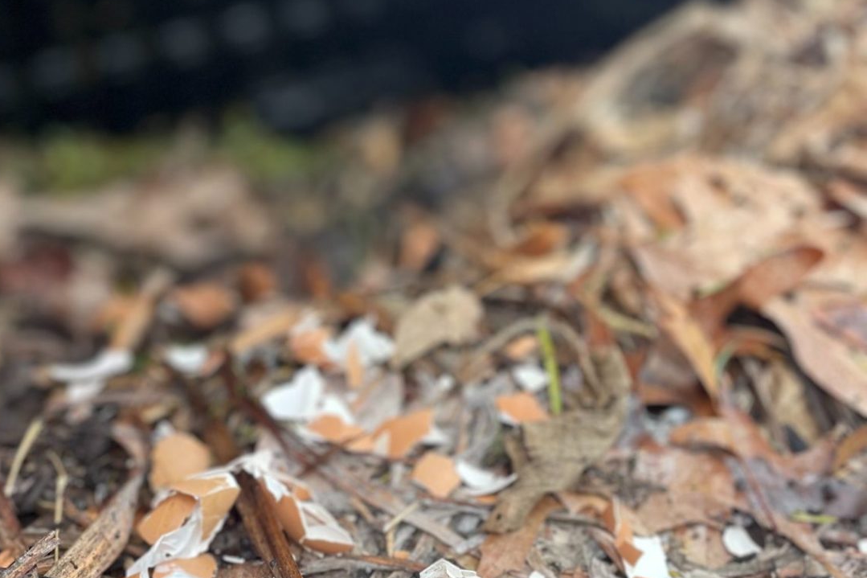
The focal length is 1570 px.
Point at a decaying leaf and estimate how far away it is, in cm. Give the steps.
Position in the image: (565, 444)
Edge pixels: (491, 530), (627, 370)
Apparent size = sqrt((627 - 491)^2 + (530 - 370)^2) = 210 px
True size: about 5.7 cm
Distance from the camera = focal length * true size / apparent size = 1570 * 5.7 / 210 = 42.6 cm
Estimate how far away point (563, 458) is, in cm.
41.9
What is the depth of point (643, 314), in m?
0.472
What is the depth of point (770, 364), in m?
0.460
